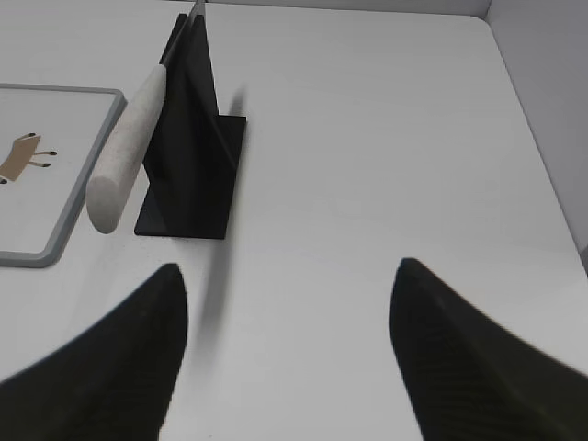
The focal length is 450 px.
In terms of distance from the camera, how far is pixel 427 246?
38.7 centimetres

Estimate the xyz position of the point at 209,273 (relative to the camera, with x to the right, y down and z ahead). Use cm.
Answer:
(-7.1, 5.7, 36.8)

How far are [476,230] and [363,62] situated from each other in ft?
0.844

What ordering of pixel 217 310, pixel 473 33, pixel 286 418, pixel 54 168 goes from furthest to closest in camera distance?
1. pixel 473 33
2. pixel 54 168
3. pixel 217 310
4. pixel 286 418

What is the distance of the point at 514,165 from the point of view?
44.6cm

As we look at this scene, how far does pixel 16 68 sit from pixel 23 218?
234 mm

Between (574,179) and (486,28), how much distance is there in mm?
281

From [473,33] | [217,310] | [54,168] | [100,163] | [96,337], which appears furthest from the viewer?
[473,33]

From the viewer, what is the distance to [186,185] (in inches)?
14.42

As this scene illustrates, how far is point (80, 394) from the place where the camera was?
0.065 meters

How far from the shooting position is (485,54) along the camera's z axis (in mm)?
560

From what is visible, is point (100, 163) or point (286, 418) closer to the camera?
point (100, 163)

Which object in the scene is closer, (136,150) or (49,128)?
(136,150)

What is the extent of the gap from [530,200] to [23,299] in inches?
17.29

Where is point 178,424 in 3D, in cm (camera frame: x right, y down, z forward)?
(-7.7, 14.5, 29.8)

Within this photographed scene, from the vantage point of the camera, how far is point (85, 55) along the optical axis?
1.787 ft

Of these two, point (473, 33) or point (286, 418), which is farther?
point (473, 33)

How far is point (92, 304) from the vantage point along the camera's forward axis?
0.350 meters

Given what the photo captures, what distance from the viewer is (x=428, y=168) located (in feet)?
1.451

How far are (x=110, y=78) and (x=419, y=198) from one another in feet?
1.208

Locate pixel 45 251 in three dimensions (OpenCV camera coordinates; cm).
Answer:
(-20.3, 3.8, 36.9)

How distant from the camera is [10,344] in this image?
32.9 centimetres

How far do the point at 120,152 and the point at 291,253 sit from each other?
176 mm
